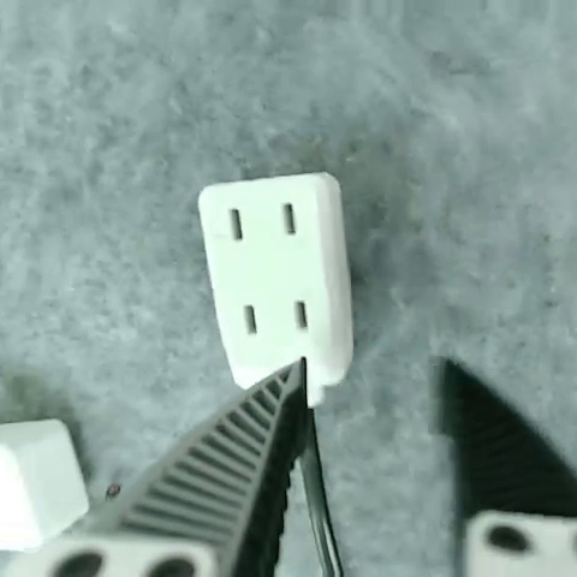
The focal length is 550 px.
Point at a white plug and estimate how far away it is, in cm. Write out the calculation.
Pixel: (275, 241)
Edges: (214, 300), (350, 285)
Span in pixels = sqrt((350 - 214)^2 + (300 - 285)^2) = 137 px
Real span: about 3.4 cm
Distance from the camera = focal length * real span / span in pixels = 550 * 3.4 / 137 = 13.6 cm
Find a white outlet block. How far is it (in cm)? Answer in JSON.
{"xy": [35, 486], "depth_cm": 14.7}
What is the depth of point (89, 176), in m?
0.142
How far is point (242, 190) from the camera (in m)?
0.126
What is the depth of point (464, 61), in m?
0.124
